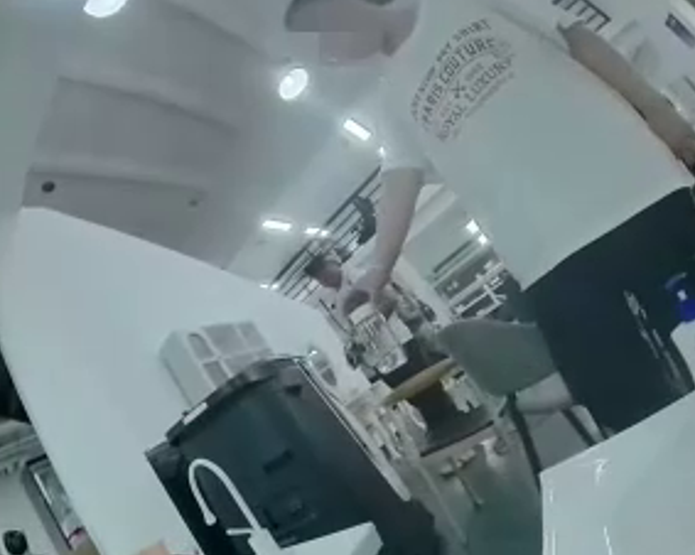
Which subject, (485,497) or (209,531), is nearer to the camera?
(209,531)

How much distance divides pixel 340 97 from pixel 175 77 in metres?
3.061

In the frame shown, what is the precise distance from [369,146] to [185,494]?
7.451 meters

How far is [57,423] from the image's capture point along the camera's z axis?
37.78 inches

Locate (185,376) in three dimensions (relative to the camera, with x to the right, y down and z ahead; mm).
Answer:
(-1176, 694, 2490)

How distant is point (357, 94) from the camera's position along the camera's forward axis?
730.2 cm

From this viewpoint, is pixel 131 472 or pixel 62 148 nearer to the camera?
pixel 131 472

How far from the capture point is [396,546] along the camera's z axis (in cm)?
108.9

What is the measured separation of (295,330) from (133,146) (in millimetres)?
3743

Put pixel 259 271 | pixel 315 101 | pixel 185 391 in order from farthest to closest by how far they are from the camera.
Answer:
pixel 259 271
pixel 315 101
pixel 185 391

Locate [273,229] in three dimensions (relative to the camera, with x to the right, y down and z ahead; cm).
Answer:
(-145.1, -100.9, 777.5)

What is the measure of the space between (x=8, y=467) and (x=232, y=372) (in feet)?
9.236

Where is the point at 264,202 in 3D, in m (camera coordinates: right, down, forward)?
(-1.594, -1.539, 7.608)

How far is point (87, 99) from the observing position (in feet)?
13.726

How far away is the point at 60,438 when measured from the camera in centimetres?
93.9

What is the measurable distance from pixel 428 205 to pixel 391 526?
574.2 cm

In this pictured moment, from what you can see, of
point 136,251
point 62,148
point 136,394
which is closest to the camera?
point 136,394

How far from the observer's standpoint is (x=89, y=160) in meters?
4.723

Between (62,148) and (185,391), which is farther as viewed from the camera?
(62,148)

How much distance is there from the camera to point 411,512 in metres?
1.332

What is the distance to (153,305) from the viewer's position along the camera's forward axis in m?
2.922

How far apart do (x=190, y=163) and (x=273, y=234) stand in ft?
7.632

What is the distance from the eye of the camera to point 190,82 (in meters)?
5.149
